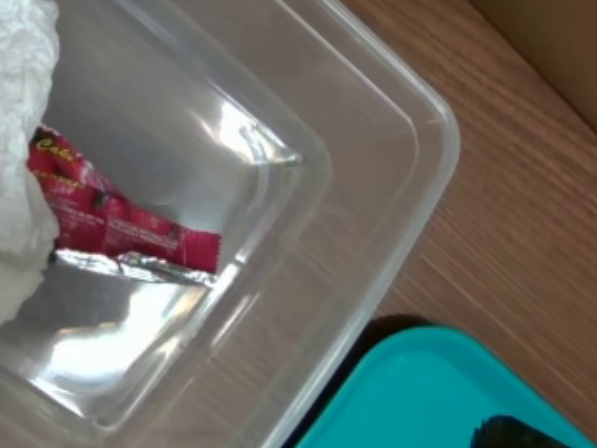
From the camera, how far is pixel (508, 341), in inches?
I'd say 14.4 inches.
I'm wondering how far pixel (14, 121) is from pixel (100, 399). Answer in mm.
They're about 134 millimeters apart.
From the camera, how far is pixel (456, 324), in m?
0.354 meters or so.
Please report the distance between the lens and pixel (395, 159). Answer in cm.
I'd say 23.7 centimeters.
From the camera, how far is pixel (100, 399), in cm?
About 27.5 centimeters from the camera.
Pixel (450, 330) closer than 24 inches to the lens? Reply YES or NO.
YES
